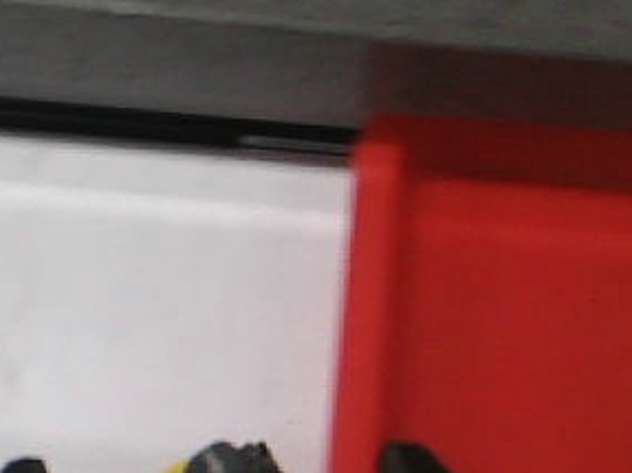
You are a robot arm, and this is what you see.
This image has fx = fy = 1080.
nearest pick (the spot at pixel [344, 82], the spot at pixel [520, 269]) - the spot at pixel [344, 82]
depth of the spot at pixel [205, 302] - 34.9 cm
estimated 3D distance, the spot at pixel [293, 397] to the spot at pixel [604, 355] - 9.9 cm
